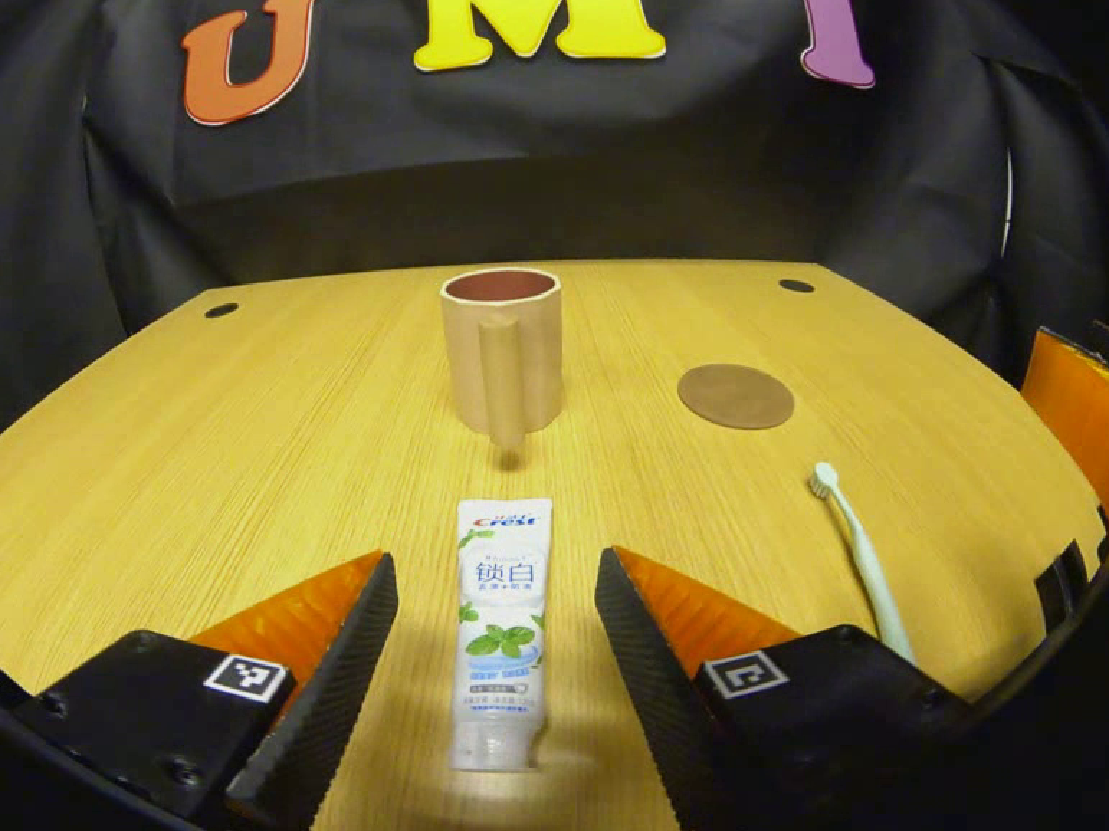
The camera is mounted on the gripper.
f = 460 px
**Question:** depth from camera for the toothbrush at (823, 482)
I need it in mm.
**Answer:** 193 mm

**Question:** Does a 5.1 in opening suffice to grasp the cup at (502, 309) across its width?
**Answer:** yes

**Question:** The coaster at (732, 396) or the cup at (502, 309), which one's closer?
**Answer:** the cup

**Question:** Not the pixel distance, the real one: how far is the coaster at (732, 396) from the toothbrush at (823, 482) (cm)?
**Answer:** 10.9 cm

